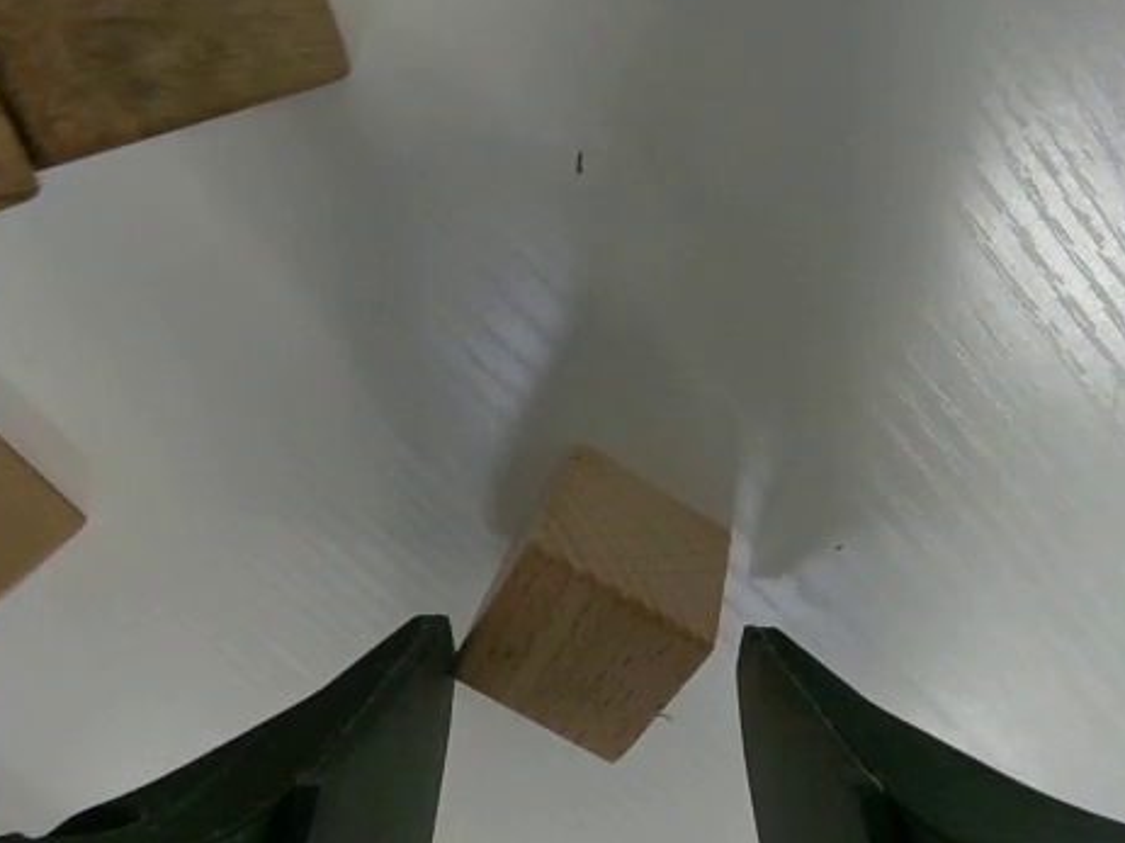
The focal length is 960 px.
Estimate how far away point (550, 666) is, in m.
0.136
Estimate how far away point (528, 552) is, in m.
0.129
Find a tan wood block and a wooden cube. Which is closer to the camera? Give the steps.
Tan wood block: pixel (127, 27), depth ~ 8.9 cm
Wooden cube: pixel (596, 627), depth ~ 13.1 cm
Depths: 8.9 < 13.1
Closer to the camera: tan wood block
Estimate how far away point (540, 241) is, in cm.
13.6
